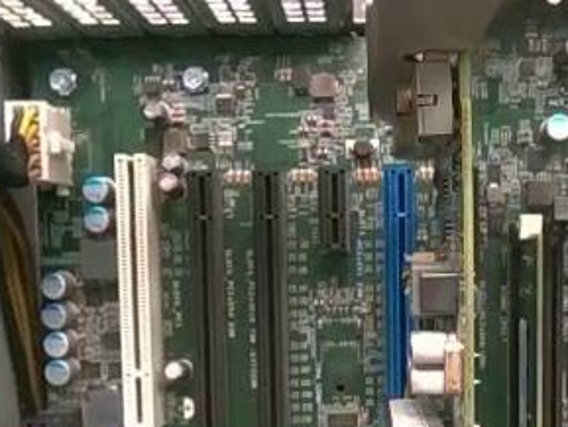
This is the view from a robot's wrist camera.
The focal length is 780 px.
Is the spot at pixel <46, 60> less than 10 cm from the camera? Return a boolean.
false
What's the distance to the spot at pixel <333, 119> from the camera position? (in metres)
0.251 m
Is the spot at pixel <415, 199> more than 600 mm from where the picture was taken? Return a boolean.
false
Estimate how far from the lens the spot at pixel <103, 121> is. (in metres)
0.258 m
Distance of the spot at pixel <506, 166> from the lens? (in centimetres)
24.4 cm
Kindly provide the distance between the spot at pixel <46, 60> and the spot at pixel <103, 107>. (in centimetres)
2.3 cm
